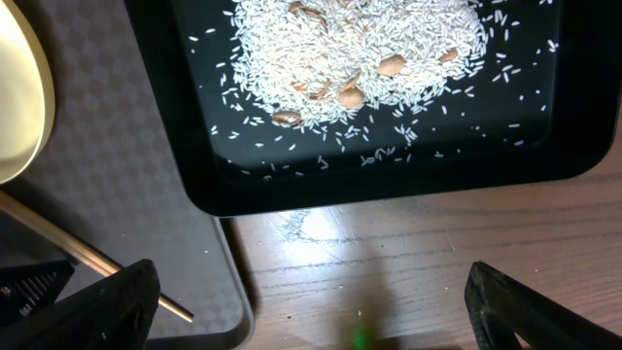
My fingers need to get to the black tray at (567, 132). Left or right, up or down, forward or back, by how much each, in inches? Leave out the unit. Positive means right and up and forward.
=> [+6.8, +0.4, +5.2]
